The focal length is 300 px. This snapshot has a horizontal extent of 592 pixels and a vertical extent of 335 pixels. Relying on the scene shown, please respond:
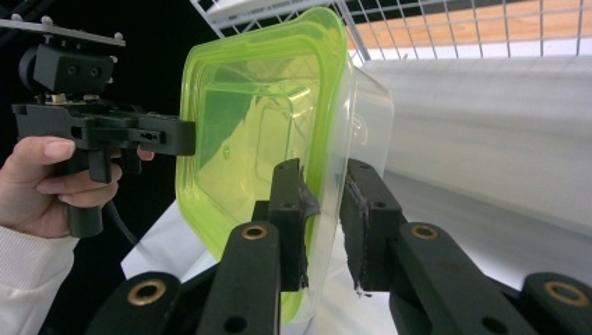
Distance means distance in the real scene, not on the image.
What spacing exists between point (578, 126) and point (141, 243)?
55.6 centimetres

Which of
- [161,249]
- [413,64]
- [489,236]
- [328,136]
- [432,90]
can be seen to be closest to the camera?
[328,136]

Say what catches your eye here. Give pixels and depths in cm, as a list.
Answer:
- container (253, 126): 18.3 cm

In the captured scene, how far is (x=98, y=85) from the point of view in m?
0.235

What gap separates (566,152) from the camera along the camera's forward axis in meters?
0.219

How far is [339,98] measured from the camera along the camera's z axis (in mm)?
80

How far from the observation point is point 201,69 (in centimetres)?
19.4

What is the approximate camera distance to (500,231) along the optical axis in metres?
0.226

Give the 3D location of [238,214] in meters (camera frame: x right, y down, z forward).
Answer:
(-0.040, 0.033, 0.214)

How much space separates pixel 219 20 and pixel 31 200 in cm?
21.5

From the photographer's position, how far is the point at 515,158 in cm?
23.6

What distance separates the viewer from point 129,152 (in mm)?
237

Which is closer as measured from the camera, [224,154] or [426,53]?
[224,154]

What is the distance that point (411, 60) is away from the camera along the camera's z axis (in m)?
0.376

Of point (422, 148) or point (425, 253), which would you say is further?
point (422, 148)

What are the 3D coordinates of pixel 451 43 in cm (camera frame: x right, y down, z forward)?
(18.5, -14.6, 35.7)

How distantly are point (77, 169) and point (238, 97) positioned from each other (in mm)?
147
